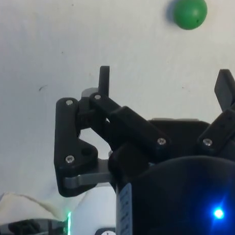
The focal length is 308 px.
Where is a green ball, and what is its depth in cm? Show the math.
Position in the image: (189, 12)
Opposite edges: (173, 12), (207, 12)
Size in the image = 207 - 173 = 34 px
Physical size: about 4.1 cm
Depth = focal length * physical size / size in the image = 308 * 4.1 / 34 = 37.1 cm
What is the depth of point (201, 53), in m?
0.467
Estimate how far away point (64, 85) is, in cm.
48.1
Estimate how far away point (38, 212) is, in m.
0.689
